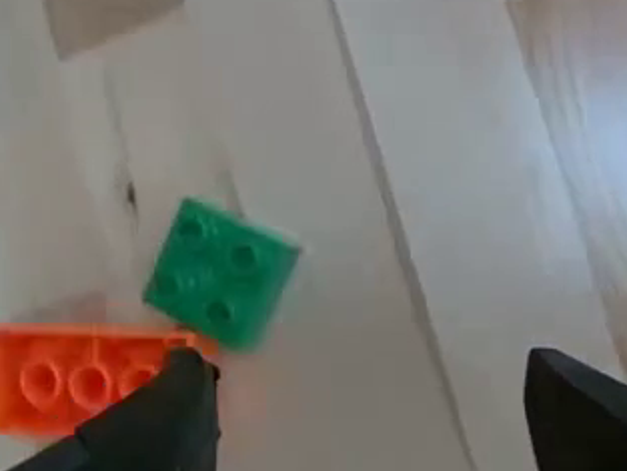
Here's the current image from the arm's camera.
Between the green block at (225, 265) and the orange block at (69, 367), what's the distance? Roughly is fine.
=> approximately 55 mm
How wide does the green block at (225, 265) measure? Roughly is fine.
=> approximately 34 mm
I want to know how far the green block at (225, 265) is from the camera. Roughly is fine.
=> approximately 177 mm
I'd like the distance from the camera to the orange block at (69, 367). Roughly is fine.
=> approximately 185 mm
